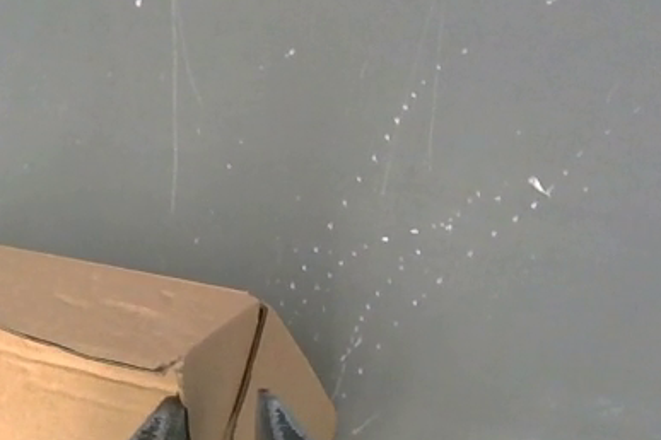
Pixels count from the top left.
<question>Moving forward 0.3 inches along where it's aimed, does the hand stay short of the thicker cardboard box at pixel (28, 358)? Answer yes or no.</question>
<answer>Yes</answer>
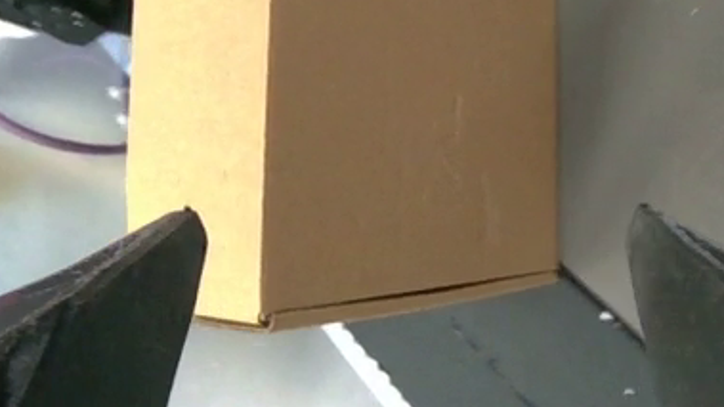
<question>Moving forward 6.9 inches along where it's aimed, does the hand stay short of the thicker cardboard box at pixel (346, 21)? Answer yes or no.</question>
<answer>No</answer>
